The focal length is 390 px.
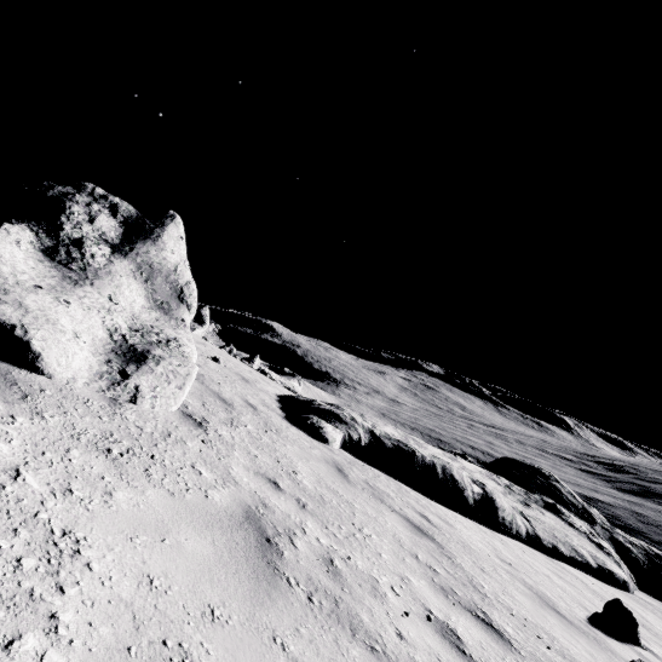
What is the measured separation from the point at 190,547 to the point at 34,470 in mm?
1093

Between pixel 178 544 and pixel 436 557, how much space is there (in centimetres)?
420

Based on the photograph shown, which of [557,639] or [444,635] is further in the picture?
[557,639]

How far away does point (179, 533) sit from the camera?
105 inches

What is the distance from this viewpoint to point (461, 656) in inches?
127

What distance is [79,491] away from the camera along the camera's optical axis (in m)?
2.50

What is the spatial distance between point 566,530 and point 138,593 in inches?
763

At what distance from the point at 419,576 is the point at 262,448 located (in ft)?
8.71

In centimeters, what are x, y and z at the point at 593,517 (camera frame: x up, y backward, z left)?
(-991, -1995, -1391)

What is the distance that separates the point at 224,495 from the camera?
141 inches

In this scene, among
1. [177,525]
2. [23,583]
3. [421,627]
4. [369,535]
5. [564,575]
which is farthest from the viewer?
[564,575]

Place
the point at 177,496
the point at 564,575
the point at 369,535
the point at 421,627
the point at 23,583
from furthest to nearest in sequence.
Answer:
the point at 564,575
the point at 369,535
the point at 421,627
the point at 177,496
the point at 23,583

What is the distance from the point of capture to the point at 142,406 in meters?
4.56

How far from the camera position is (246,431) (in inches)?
239

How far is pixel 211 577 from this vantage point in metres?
2.43

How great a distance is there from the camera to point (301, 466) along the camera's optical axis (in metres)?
5.96

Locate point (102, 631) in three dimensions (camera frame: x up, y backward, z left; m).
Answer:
(-1.33, -1.71, 1.01)

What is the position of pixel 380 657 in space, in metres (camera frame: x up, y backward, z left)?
(-2.26, -2.62, -0.34)

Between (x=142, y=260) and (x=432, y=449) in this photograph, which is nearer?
(x=142, y=260)

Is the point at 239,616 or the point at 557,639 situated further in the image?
the point at 557,639

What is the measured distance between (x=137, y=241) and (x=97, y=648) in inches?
227

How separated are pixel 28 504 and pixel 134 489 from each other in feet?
2.54

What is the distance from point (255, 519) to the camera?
3.49m
